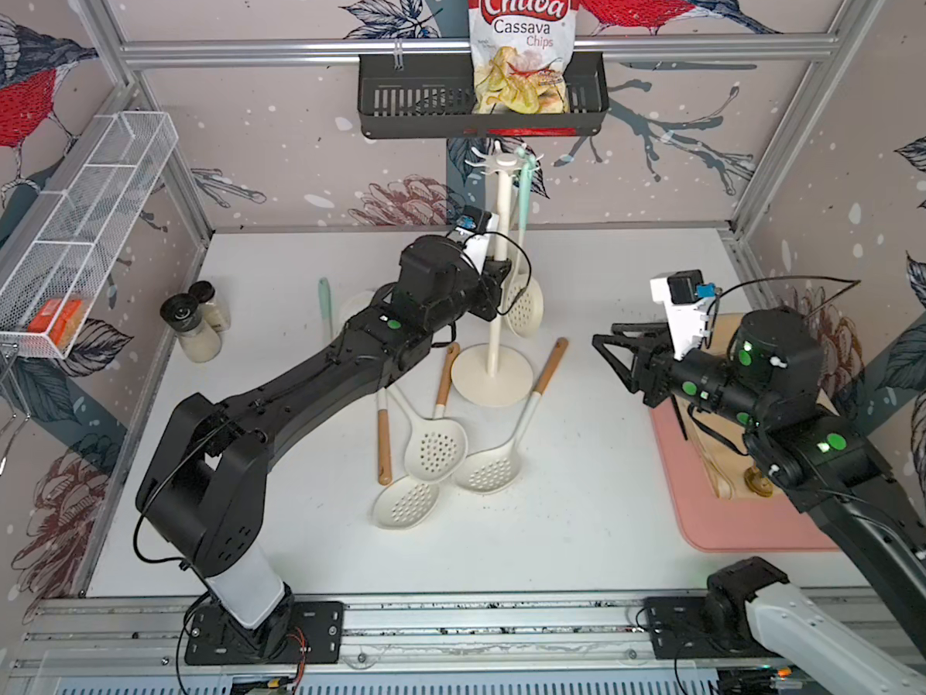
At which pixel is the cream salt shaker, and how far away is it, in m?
(216, 318), 1.027 m
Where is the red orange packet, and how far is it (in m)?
(60, 319), 0.665 m
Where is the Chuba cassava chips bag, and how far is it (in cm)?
(524, 11), 83.0 cm
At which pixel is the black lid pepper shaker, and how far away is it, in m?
(180, 311), 0.957 m
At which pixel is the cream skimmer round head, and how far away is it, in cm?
(410, 500), 84.8 cm
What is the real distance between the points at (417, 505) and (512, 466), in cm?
15.7
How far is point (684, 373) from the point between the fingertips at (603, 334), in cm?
11.7
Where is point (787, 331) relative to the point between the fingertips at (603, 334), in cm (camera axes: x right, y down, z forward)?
12.1, -2.1, -17.5
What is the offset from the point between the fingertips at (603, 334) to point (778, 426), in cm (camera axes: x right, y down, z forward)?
12.0, 7.0, -16.3
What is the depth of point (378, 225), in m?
1.28
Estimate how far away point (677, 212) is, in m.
1.26
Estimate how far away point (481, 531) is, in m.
0.84
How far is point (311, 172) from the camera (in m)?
1.17
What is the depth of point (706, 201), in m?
1.25
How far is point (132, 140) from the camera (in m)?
0.94
